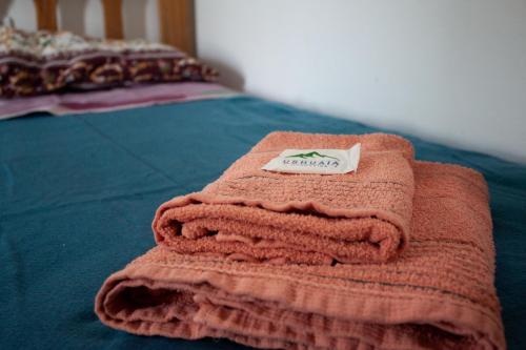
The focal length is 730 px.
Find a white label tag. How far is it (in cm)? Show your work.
Position in the image: (316, 161)
Edge pixels: (262, 167), (359, 158)
Apparent size = √((359 - 262)² + (167 - 158)²) = 97 px
Actual size ≈ 8.2 cm
Distance = focal length · actual size / apparent size = 730 · 8.2 / 97 = 61.7 cm
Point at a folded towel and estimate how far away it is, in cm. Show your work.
Position in the image: (300, 206)
Edge pixels: (153, 225), (413, 189)
Apparent size = √((413 - 153)² + (225 - 189)²) = 262 px
Actual size ≈ 18.7 cm
Distance = focal length · actual size / apparent size = 730 · 18.7 / 262 = 52.1 cm
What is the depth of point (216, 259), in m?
0.512
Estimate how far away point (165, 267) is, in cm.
50.4
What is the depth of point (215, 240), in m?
0.519
